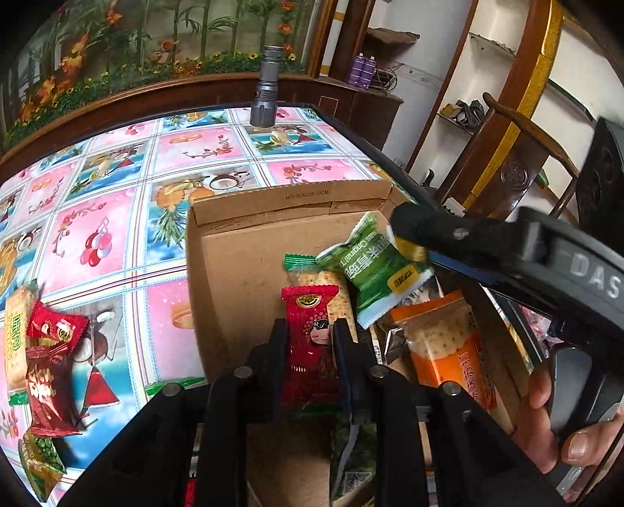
Q: Could you check which is nearer to the camera, the grey flashlight seen at (266, 90) or the open cardboard box seen at (234, 269)?
a: the open cardboard box
b: the grey flashlight
A: a
Q: Is distance camera to point (457, 123) smaller than 200 cm?
a: No
b: Yes
A: b
Q: what is distance of the green snack packet seen at (374, 269) to the camera
a: 64 cm
b: 14 cm
c: 39 cm
d: 24 cm
A: b
Q: Who's farther from the camera here, the orange cracker packet seen at (449, 347) or point (435, 162)?
a: point (435, 162)
b: the orange cracker packet seen at (449, 347)
A: a
Q: Please report the distance between the lens and point (462, 341).
a: 13 cm
b: 8 cm
A: a
Q: For this image, determine the depth of the red snack packet seen at (310, 343).
a: 21 cm
b: 12 cm
c: 6 cm
d: 38 cm
A: b
Q: distance from camera to point (274, 405)?
a: 10 cm
b: 3 cm
c: 5 cm
d: 7 cm
A: d
Q: Depth reading at point (345, 370)?
a: 17 cm
b: 8 cm
c: 33 cm
A: b
